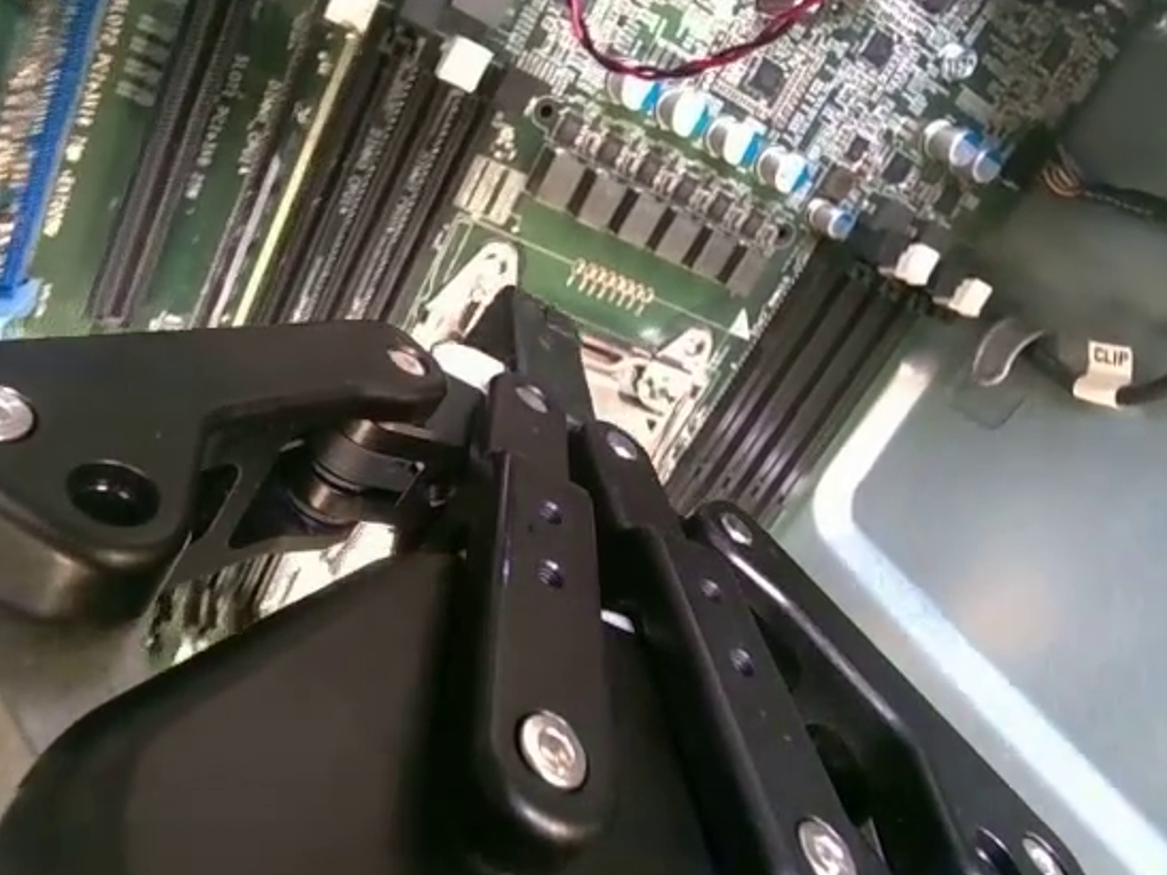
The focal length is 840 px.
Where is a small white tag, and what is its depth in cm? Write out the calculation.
Pixel: (1106, 377)
Edge pixels: (1096, 404), (1115, 345)
Size in pixels = √((1115 − 1096)² + (404 − 345)²) = 62 px
Actual size ≈ 1.3 cm
Depth = focal length × actual size / size in pixels = 840 × 1.3 / 62 = 17.6 cm
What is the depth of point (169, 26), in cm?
14.3
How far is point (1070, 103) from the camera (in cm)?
19.9
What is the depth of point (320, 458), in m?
0.102
